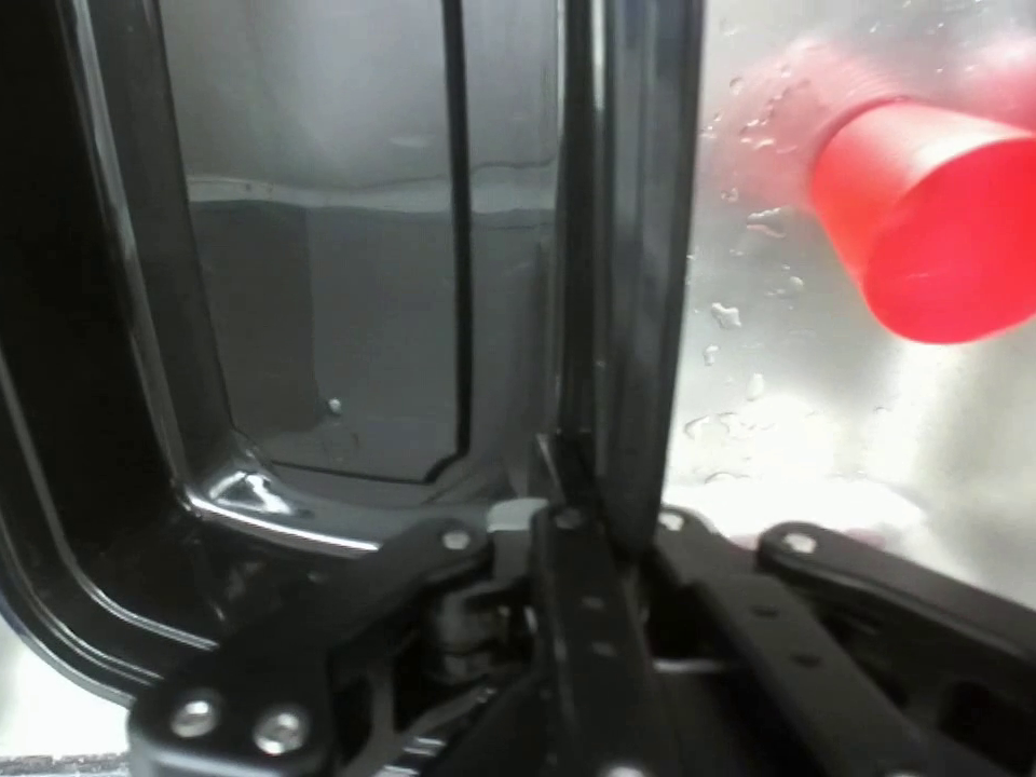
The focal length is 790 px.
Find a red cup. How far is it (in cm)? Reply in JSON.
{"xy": [960, 201], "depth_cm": 25.2}
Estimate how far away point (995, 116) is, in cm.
31.0
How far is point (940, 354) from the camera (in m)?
0.36
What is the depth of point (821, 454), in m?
0.41
